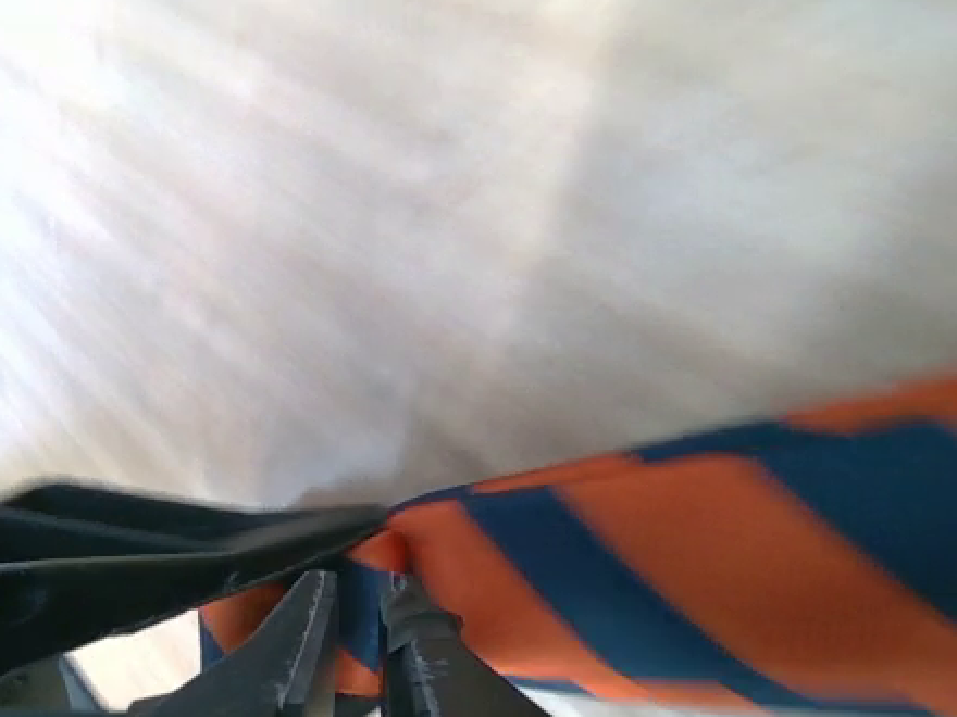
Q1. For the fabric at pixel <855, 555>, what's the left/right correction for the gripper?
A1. Right 2.6 inches

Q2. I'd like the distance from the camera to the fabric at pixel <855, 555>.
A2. Roughly 4.3 inches

